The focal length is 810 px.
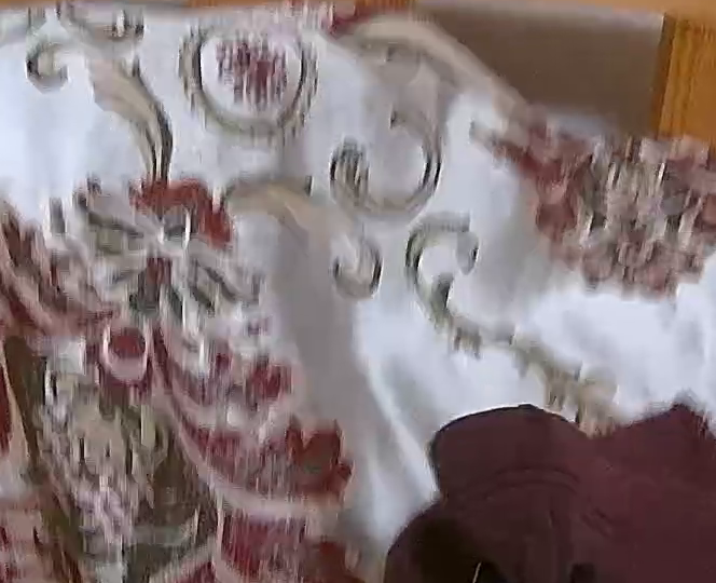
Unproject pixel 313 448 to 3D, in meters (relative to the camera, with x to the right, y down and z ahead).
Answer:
(-0.014, 0.046, 0.240)

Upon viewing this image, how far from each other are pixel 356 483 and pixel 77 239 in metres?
0.118

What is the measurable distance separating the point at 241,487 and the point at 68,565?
0.202 feet

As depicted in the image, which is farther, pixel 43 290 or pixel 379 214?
pixel 379 214

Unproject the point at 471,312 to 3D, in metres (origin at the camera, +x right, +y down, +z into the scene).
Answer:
(0.046, 0.008, 0.323)

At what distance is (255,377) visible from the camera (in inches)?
9.83

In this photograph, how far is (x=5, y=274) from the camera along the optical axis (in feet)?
0.709

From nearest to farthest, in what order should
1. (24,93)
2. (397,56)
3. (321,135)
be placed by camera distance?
1. (24,93)
2. (321,135)
3. (397,56)

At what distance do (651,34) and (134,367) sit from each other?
346 mm

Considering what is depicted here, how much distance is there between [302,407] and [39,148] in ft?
0.421

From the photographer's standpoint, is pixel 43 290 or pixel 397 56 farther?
pixel 397 56

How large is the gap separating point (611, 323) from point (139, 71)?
0.730ft

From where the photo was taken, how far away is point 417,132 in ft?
1.228

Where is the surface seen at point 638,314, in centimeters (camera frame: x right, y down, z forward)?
(11.8, 0.9, 32.8)

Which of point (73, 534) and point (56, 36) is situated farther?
point (56, 36)

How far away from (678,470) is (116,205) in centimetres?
20.6

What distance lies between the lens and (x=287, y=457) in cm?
23.3

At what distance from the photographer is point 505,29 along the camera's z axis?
1.409 feet

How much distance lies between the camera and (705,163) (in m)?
0.410

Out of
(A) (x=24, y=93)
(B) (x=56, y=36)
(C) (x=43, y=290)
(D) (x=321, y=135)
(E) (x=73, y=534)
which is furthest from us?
(D) (x=321, y=135)

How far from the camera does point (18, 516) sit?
0.162 m

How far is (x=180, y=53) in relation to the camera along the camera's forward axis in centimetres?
33.5

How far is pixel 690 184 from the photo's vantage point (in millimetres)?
397
